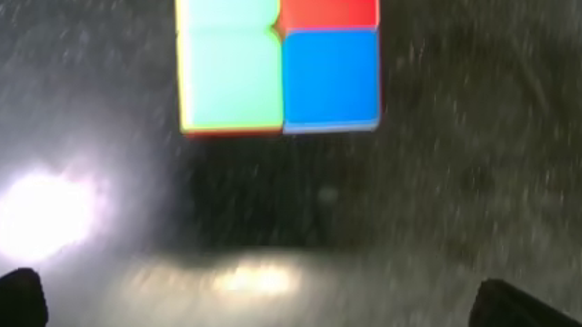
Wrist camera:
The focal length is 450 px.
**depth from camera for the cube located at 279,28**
about 109mm

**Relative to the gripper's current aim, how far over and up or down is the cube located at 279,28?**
4mm right, 47mm up

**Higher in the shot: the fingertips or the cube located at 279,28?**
the cube located at 279,28

